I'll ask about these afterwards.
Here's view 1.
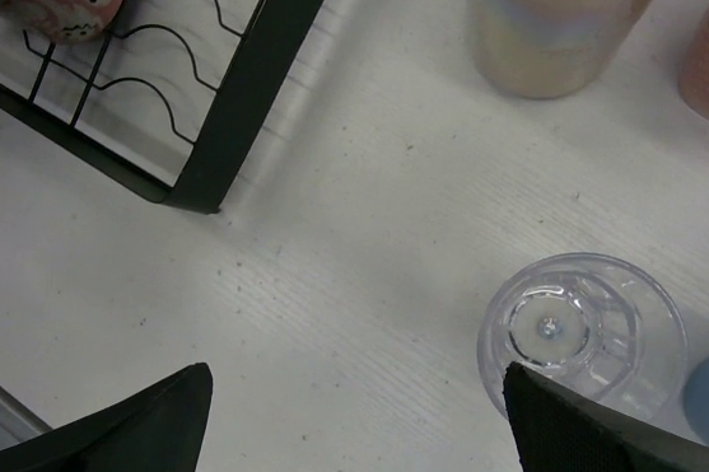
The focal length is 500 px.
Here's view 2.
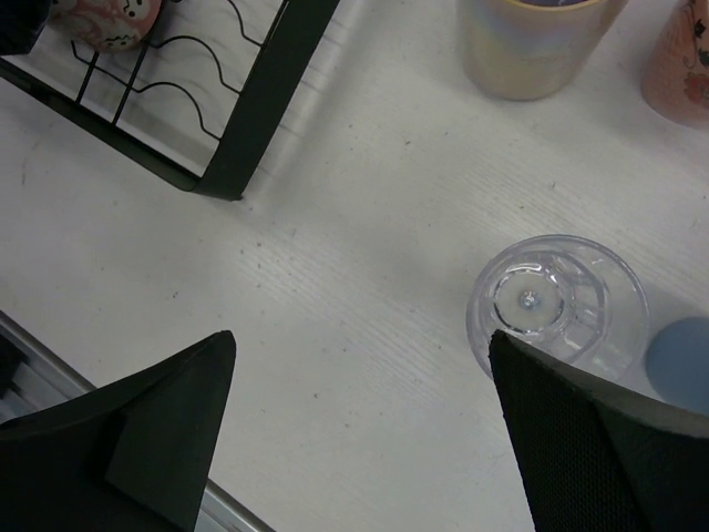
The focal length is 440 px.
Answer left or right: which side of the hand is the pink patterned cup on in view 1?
Left.
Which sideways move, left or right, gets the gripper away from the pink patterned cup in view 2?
Right.
